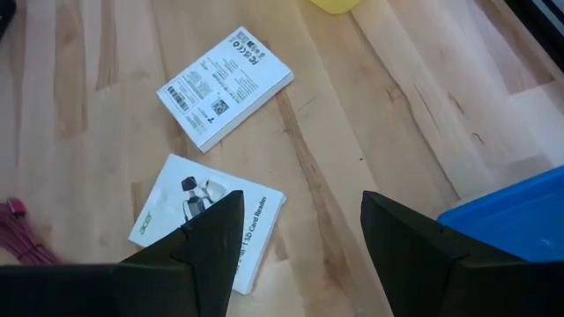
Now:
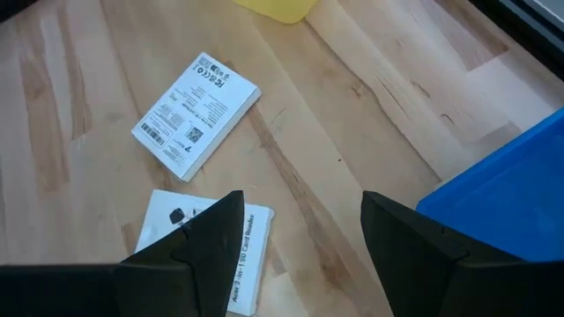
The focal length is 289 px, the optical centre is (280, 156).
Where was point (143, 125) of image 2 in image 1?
[169, 88]
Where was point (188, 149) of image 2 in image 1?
[210, 120]
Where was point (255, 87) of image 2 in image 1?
[289, 71]
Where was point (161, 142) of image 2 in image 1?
[185, 108]
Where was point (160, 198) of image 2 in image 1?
[175, 164]
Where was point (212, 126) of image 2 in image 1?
[239, 102]
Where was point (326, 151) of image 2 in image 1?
[349, 148]
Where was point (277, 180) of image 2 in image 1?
[294, 167]
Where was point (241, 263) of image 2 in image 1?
[245, 242]
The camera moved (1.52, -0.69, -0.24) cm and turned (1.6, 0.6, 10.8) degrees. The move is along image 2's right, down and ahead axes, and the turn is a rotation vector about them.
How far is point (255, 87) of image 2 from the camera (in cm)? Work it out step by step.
Same point in image 1: (289, 71)
Lens distortion: small
With the camera's turn undone = (289, 71) rotated by (-1.6, -0.6, -10.8) degrees = (271, 80)
Parallax in x = 271 − 255 = 16 px
Pixels from centre = 271 − 280 = -9 px
Depth = (focal length × move right − pixels from centre × move ahead) ÷ parallax = (289 × 1.52 − (-9) × (-0.24)) ÷ 16 = (439.28 − 2.16) ÷ 16 = 437.12 ÷ 16 = 27.3 cm
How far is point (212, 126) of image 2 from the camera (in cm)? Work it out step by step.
Same point in image 1: (239, 102)
Lens distortion: small
With the camera's turn undone = (239, 102) rotated by (-1.6, -0.6, -10.8) degrees = (227, 119)
Parallax in x = 227 − 212 = 15 px
Pixels from centre = 227 − 280 = -53 px
Depth = (focal length × move right − pixels from centre × move ahead) ÷ parallax = (289 × 1.52 − (-53) × (-0.24)) ÷ 15 = (439.28 − 12.72) ÷ 15 = 426.56 ÷ 15 = 28.4 cm
